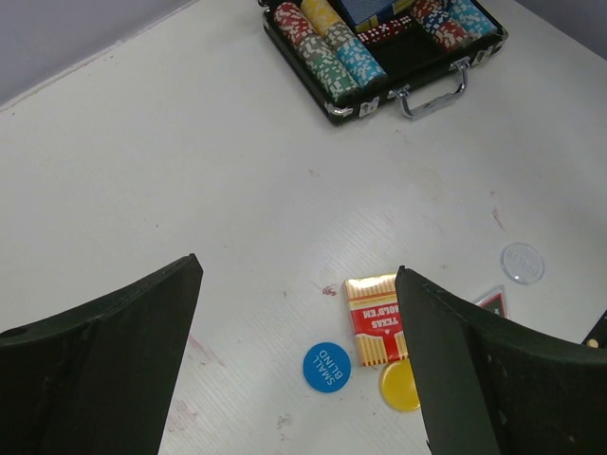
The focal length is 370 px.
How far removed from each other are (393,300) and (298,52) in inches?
13.83

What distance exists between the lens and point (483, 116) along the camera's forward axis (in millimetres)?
518

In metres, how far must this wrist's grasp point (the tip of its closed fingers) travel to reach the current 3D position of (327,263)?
0.285

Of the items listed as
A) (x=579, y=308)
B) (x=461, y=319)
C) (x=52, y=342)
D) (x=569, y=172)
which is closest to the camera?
(x=52, y=342)

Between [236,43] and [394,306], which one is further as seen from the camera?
[236,43]

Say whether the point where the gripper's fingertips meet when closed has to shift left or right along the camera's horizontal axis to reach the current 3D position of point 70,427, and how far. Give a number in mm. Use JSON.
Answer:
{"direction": "left", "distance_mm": 39}

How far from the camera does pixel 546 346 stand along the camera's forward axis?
0.074m

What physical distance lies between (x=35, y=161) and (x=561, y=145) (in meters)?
0.696

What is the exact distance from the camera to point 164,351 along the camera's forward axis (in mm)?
118

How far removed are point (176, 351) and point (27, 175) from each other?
1.508 feet

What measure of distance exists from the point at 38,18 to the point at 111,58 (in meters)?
0.091

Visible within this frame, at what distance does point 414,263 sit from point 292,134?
23.0 centimetres

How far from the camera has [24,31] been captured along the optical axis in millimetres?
457

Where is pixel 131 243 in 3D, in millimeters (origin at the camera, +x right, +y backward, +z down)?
(-204, -431, 13)

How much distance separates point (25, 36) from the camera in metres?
0.462

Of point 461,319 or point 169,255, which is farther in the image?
point 169,255

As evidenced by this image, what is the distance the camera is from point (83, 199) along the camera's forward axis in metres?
0.449

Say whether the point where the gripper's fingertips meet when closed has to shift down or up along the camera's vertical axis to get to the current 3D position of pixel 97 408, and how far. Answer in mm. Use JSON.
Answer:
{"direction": "down", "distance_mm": 19}

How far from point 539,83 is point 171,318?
625 mm

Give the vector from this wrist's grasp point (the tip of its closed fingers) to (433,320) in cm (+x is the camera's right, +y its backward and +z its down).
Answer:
(4.3, 4.2, 0.7)

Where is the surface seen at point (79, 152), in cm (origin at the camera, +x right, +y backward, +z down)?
(-29.2, -47.3, -10.3)

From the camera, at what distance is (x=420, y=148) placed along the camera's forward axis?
0.495 metres

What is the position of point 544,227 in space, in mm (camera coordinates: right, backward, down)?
(298, -459, -6)

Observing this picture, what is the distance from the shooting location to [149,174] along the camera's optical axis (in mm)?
465

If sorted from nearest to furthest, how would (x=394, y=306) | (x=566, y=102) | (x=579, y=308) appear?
1. (x=394, y=306)
2. (x=579, y=308)
3. (x=566, y=102)

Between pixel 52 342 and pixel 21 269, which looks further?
pixel 21 269

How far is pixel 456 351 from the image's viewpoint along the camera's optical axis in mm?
92
